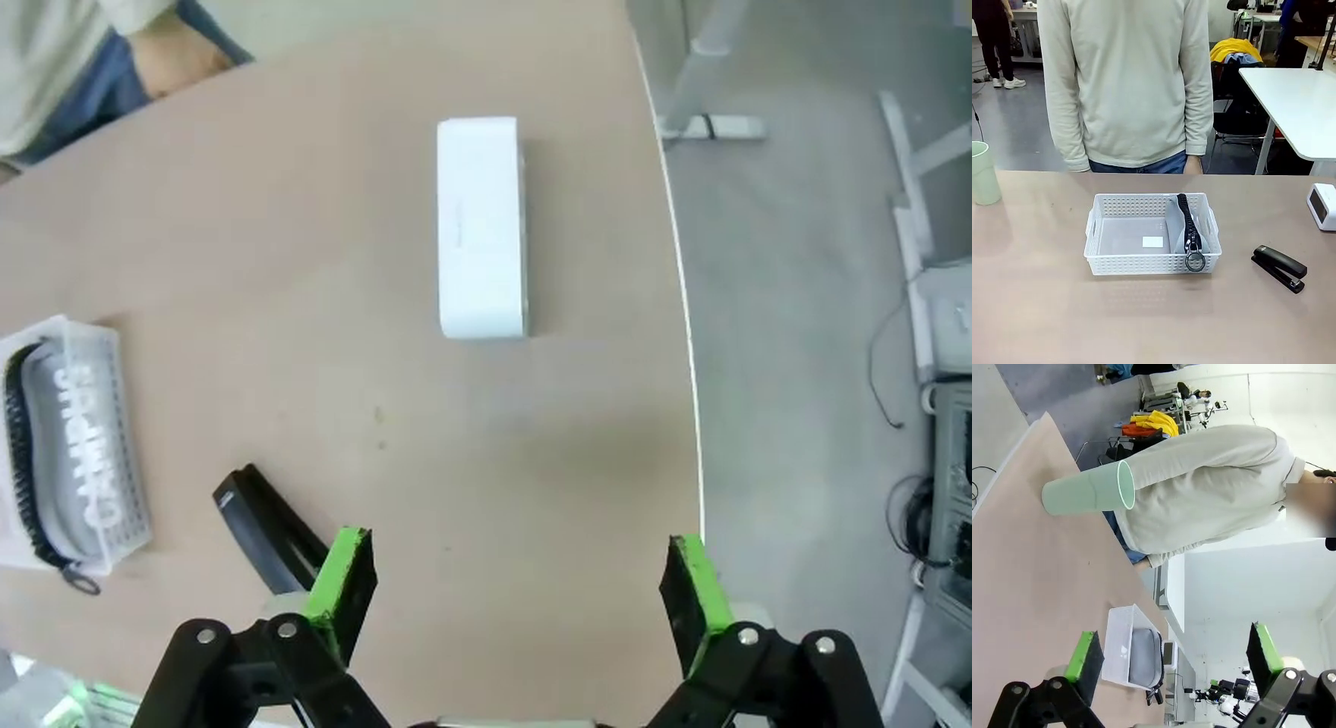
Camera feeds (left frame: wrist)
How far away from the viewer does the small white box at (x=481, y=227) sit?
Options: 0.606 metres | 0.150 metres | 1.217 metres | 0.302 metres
0.302 metres
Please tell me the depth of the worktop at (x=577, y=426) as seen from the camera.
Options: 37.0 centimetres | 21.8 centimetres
37.0 centimetres
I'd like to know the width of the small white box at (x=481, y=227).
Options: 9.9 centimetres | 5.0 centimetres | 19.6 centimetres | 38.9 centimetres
5.0 centimetres
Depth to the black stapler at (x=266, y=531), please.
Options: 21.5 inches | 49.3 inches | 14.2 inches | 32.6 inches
14.2 inches
